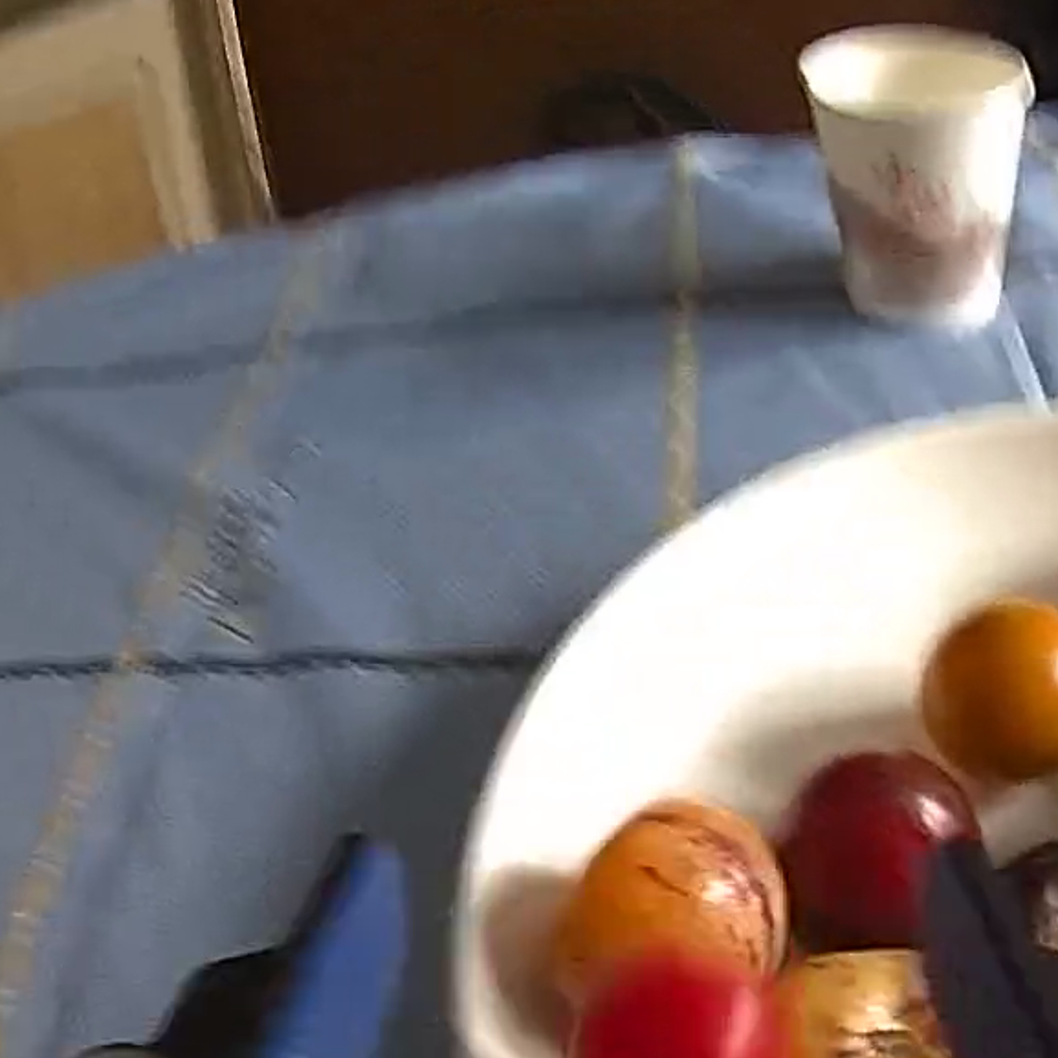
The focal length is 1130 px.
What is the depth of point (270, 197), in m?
1.120
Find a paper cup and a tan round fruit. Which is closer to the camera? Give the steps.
Paper cup: at (923, 112), depth ≈ 30.8 cm
Tan round fruit: at (688, 875), depth ≈ 17.6 cm
Comparison: 17.6 < 30.8
Closer: tan round fruit
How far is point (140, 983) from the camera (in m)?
0.226
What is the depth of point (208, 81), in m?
1.019
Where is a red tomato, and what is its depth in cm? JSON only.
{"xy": [677, 1049], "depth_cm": 14.6}
